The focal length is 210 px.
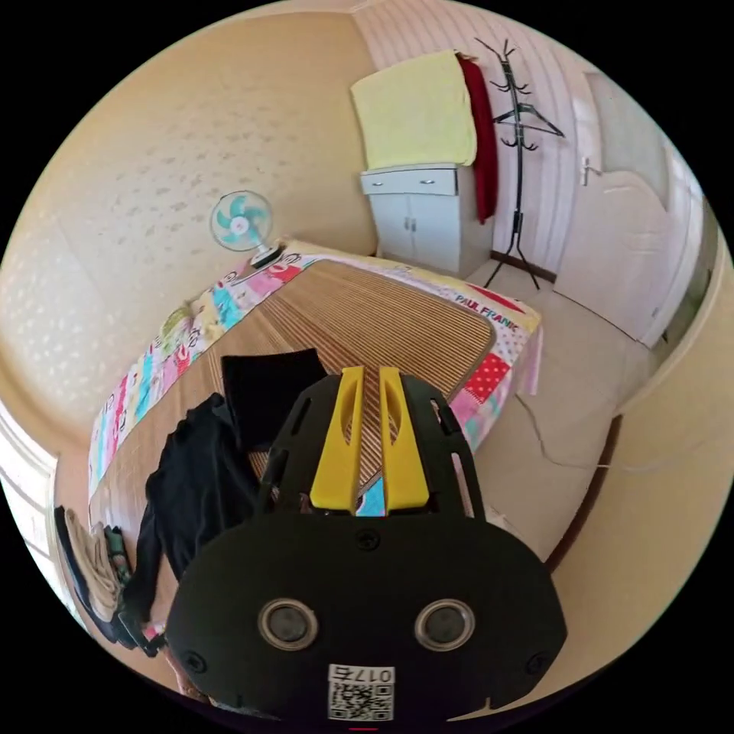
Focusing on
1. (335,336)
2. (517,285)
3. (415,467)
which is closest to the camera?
(415,467)

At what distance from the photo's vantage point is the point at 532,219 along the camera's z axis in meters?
1.128

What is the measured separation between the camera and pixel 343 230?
64.71 inches

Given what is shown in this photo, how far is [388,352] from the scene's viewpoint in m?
0.491

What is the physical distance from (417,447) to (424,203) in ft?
5.748

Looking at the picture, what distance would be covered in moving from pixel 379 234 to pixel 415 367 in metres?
1.898

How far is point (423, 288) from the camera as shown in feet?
1.866

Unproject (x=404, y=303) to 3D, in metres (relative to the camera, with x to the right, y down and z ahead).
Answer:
(0.102, -0.194, 0.561)

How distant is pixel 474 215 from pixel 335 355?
1.565 meters

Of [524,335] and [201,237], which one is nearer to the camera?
[524,335]

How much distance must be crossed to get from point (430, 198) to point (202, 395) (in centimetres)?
173.6

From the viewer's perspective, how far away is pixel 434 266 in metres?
1.609

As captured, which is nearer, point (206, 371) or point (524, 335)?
point (524, 335)

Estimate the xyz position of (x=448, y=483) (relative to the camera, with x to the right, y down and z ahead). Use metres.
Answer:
(0.027, 0.035, 0.062)

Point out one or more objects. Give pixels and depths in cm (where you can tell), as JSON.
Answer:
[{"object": "white cabinet", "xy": [429, 215], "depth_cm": 127.8}, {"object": "small fan", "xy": [240, 221], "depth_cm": 91.0}, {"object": "shirt", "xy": [199, 482]}, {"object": "bed mat", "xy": [398, 321], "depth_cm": 53.3}]

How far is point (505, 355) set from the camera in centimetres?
40.0

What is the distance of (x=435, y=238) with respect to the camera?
4.589 ft

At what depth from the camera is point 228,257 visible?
1.210 metres
